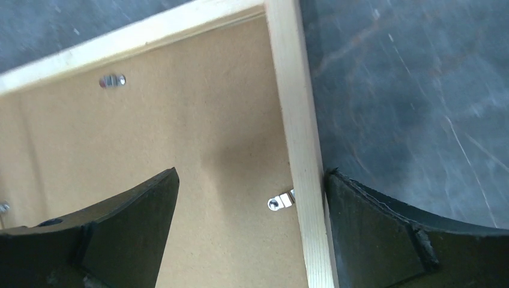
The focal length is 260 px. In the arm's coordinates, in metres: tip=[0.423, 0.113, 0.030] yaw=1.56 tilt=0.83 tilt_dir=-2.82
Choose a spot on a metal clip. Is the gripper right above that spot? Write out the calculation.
Metal clip: at (283, 200)
Spot straight below the gripper: (258, 168)
Error right in the picture ≈ 0.016 m
Error up in the picture ≈ -0.019 m
Picture right, in the arm's axes = (cos(yaw), sin(yaw)) = (cos(1.56), sin(1.56)) = (0.011, 1.000)
Picture up, in the arm's axes = (-sin(yaw), cos(yaw)) = (-1.000, 0.011)
Move = error right × picture right + error up × picture up = 0.016 × (0.011, 1.000) + (-0.019) × (-1.000, 0.011) = (0.019, 0.016) m
Goal = tip + move = (0.423, 0.113) + (0.019, 0.016) = (0.442, 0.129) m
Length of the move = √(0.019² + 0.016²) = 0.025 m
Lined up (within 0.02 m)? 0.025 ≥ 0.02, so no
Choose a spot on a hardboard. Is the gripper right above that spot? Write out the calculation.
Hardboard: at (90, 137)
Spot straight below the gripper: (258, 168)
Error right in the picture ≈ -0.141 m
Error up in the picture ≈ 0.016 m
Picture right, in the arm's axes = (cos(yaw), sin(yaw)) = (cos(1.56), sin(1.56)) = (0.011, 1.000)
Picture up, in the arm's axes = (-sin(yaw), cos(yaw)) = (-1.000, 0.011)
Move = error right × picture right + error up × picture up = -0.141 × (0.011, 1.000) + 0.016 × (-1.000, 0.011) = (-0.018, -0.141) m
Goal = tip + move = (0.423, 0.113) + (-0.018, -0.141) = (0.405, -0.028) m
Length of the move = √((-0.018)² + (-0.141)²) = 0.142 m
Lined up (within 0.02 m)? 0.142 ≥ 0.02, so no
